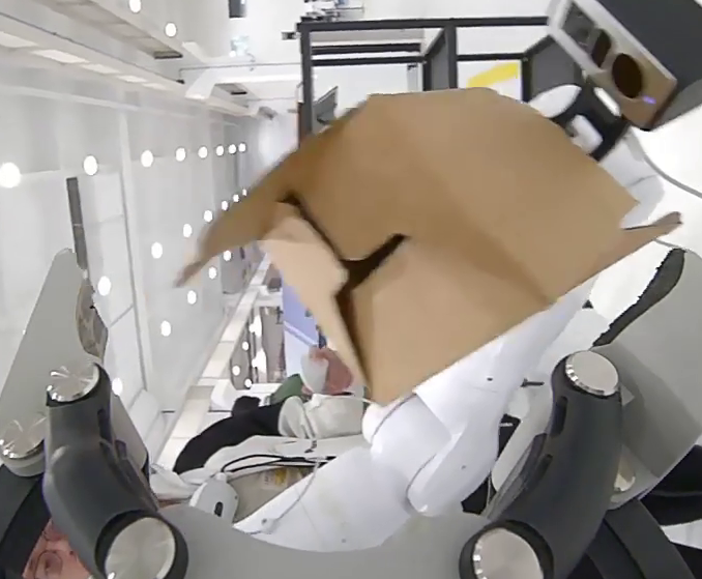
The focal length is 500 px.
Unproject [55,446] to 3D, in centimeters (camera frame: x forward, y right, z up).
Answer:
(7.7, -4.6, -2.4)

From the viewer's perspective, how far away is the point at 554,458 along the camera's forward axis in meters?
0.079

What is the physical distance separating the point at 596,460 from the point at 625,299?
0.576m

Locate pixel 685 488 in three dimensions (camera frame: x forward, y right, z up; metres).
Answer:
(0.983, 0.629, -0.380)

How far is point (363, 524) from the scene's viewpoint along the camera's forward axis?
485 mm

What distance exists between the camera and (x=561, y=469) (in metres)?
0.078

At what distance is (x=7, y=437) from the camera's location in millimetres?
83

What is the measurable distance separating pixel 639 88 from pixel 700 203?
12.02 inches

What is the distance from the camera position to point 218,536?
0.067 meters

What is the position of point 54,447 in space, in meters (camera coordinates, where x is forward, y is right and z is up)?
(0.077, -0.046, -0.024)

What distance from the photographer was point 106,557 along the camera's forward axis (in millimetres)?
62

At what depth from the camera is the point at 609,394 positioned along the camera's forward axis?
87 mm

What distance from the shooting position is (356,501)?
49.0 cm

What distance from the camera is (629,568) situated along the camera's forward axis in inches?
3.41
